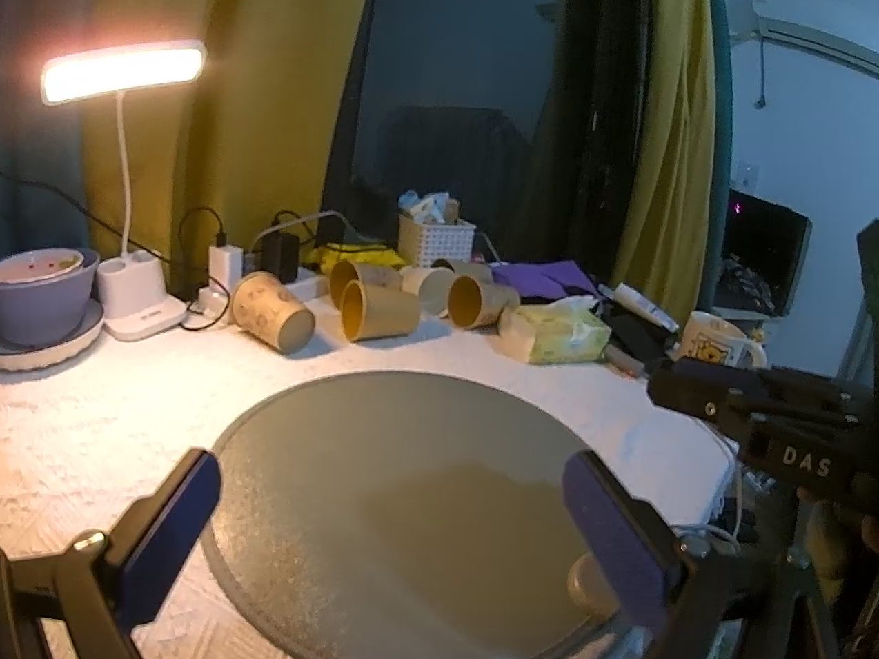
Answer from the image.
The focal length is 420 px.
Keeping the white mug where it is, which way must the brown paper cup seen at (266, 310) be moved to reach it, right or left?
Right

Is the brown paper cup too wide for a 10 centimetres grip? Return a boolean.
False

